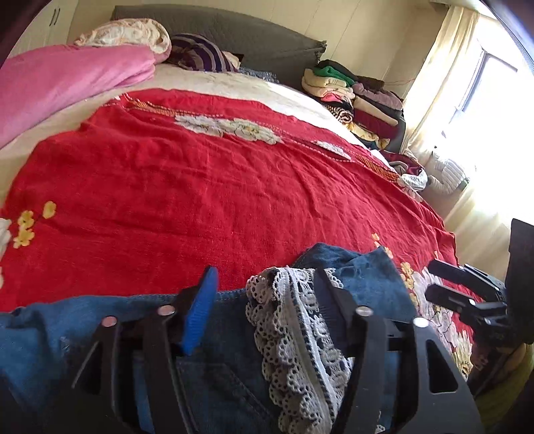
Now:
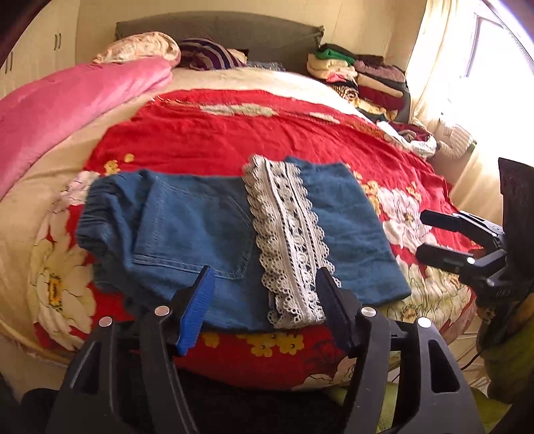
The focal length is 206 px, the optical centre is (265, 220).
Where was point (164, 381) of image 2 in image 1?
on the gripper
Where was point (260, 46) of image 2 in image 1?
[257, 53]
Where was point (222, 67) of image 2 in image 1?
[213, 69]
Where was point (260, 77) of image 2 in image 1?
[254, 86]
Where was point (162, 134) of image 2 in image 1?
[104, 166]
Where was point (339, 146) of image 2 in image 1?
[361, 200]
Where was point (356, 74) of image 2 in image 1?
[353, 96]
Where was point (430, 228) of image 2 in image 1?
[451, 314]
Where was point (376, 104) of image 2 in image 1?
[369, 130]
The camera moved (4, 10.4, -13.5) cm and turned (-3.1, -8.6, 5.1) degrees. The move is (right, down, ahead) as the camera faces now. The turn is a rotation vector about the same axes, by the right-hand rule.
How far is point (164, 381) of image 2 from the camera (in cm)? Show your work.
Match in image 1: it moves with the camera, so can't triangulate
Depth ≈ 4.0 cm
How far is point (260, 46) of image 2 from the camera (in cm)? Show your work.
Match in image 1: (257, 53)
Lens distortion: too large to triangulate
Depth ≈ 144.0 cm
